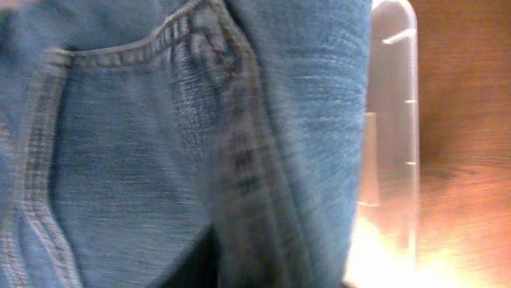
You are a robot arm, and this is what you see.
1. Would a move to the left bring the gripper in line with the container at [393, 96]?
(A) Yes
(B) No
B
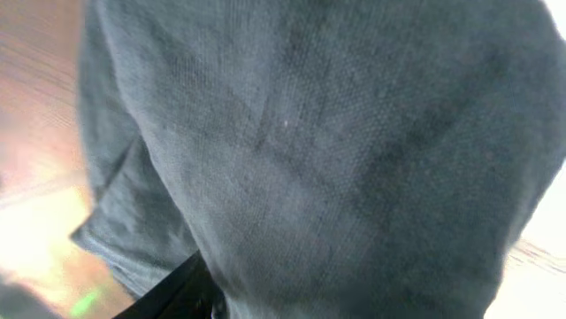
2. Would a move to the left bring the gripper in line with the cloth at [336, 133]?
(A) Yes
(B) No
B
